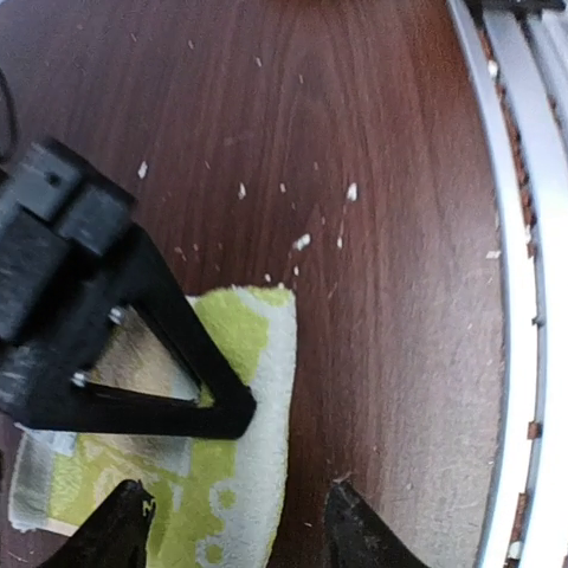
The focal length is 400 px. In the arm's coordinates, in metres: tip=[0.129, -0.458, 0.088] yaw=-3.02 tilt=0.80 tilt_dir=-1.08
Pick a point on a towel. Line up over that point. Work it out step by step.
Towel: at (217, 491)
Where the gripper would land: (275, 479)
Offset right in the picture ≈ -0.021 m
Offset up in the picture ≈ -0.005 m
Picture right, in the arm's axes = (cos(yaw), sin(yaw)) = (cos(-3.02), sin(-3.02)) = (-0.993, -0.121)
Picture up, in the arm's axes = (-sin(yaw), cos(yaw)) = (0.121, -0.993)
Move = offset right × picture right + offset up × picture up = -0.021 × (-0.993, -0.121) + (-0.005) × (0.121, -0.993) = (0.020, 0.008) m
Target = tip + move = (0.129, -0.458) + (0.020, 0.008) = (0.149, -0.450) m
Distance to move = √(0.020² + 0.008²) = 0.022 m
Lined up to begin with (within 0.02 m)? 0.022 ≥ 0.02, so no
